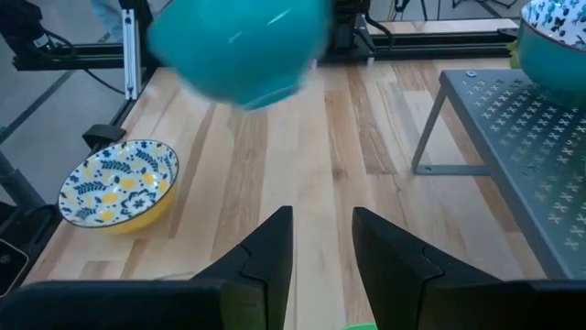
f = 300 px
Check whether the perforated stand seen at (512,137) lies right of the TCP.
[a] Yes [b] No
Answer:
[a] Yes
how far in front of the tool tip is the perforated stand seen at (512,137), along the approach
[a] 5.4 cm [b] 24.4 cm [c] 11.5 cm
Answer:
[c] 11.5 cm
